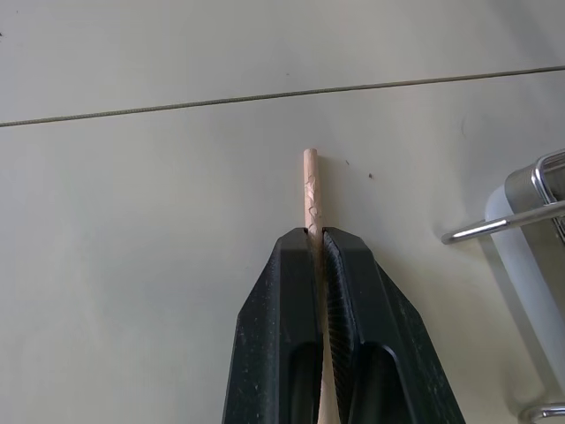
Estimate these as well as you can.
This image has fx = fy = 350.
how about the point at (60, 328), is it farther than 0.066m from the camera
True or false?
True.

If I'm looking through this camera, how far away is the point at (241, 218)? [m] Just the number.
0.109

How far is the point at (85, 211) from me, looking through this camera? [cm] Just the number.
10.5

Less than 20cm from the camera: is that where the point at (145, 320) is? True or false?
True.

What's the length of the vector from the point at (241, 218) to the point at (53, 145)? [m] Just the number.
0.067

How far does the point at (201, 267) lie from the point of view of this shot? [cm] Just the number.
10.3

